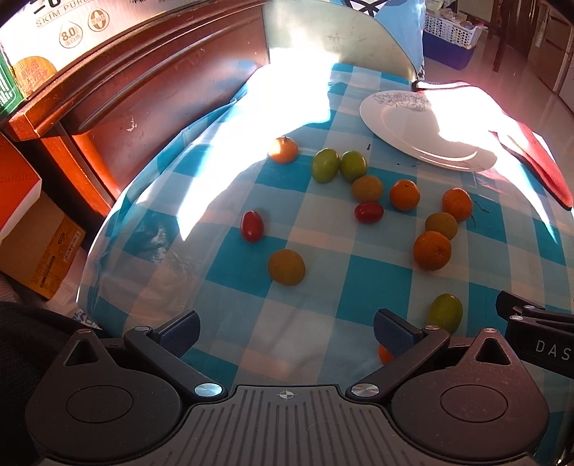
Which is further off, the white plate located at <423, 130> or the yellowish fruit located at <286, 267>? The white plate.
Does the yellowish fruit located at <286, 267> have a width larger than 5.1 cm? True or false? False.
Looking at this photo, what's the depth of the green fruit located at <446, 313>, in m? 0.166 m.
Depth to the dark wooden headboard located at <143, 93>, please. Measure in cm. 23.2 cm.
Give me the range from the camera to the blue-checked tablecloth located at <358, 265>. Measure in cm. 21.7 cm.
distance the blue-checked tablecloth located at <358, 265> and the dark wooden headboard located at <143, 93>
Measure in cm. 29.1 cm.
